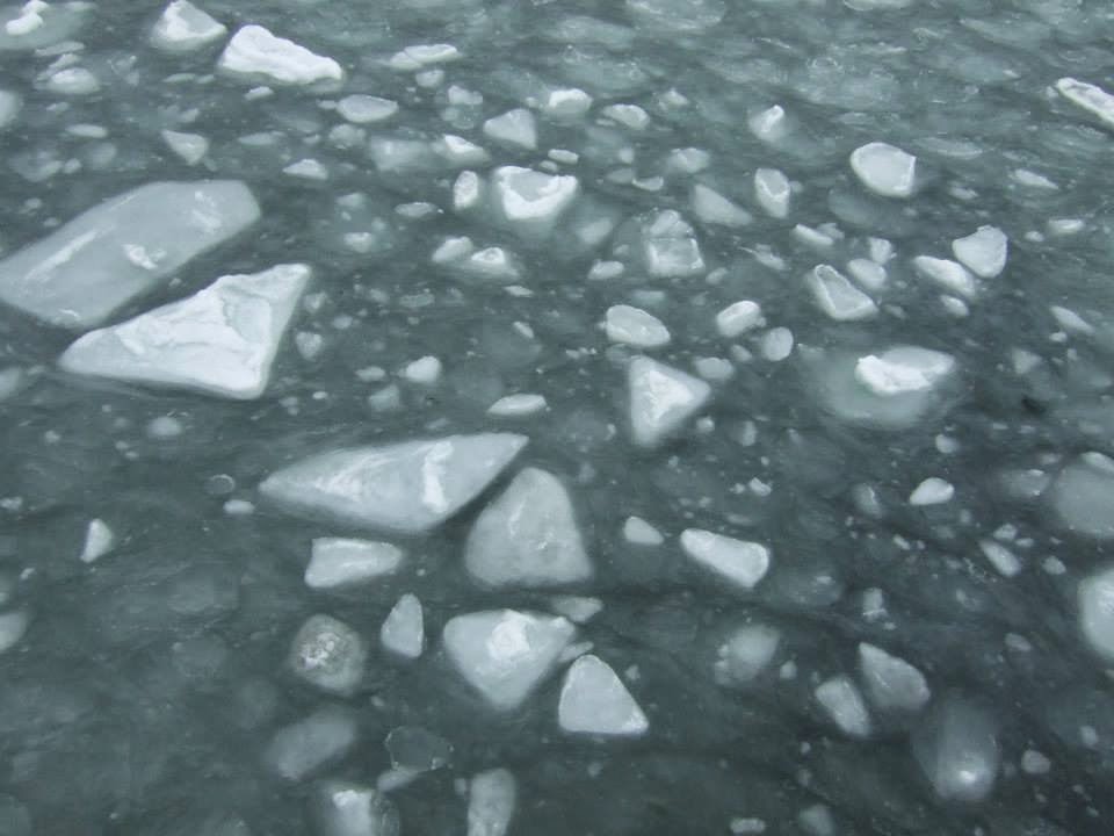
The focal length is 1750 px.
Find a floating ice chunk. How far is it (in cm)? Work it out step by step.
Location: (393, 480)
Opposite edges: (268, 498), (526, 442)
Span in the image = sqrt((526 - 268)^2 + (498 - 442)^2) = 264 px
Real span ≈ 57.0 cm
Depth = focal length * real span / span in the image = 1750 * 57.0 / 264 = 377.8 cm
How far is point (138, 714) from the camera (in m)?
3.42
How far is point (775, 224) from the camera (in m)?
4.63
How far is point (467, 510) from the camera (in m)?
3.75
